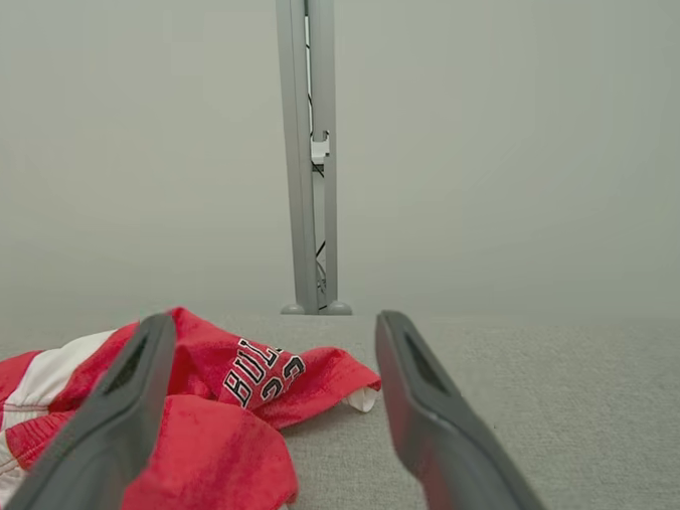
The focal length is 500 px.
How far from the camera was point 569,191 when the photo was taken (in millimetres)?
700

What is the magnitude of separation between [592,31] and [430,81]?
0.628 feet

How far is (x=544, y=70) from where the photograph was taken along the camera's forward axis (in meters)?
0.65

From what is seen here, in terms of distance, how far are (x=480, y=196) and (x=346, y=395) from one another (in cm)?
46.6

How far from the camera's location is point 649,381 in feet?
1.26

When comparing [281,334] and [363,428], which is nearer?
[363,428]

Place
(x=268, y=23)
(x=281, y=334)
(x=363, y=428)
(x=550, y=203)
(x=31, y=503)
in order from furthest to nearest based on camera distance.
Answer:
(x=550, y=203) → (x=268, y=23) → (x=281, y=334) → (x=363, y=428) → (x=31, y=503)

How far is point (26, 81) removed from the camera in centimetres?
63.9

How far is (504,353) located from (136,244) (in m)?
0.55

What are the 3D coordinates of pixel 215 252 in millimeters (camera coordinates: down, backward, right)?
(-2, -740, -188)

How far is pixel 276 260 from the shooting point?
0.75 meters

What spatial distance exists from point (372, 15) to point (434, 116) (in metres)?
0.15

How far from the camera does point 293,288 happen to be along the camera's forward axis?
0.76 metres

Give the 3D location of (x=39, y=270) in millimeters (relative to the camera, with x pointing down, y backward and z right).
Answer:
(26, -745, -480)

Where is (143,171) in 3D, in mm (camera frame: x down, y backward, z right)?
(-120, -690, -284)

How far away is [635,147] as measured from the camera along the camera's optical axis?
0.68 meters

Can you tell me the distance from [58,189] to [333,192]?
40.9 centimetres

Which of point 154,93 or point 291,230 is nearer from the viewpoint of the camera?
point 154,93

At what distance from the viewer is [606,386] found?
0.38 metres

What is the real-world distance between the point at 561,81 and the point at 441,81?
0.469ft

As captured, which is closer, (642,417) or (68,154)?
(642,417)

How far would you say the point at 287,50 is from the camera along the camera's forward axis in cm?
63.8

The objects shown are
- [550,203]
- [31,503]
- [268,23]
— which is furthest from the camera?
[550,203]
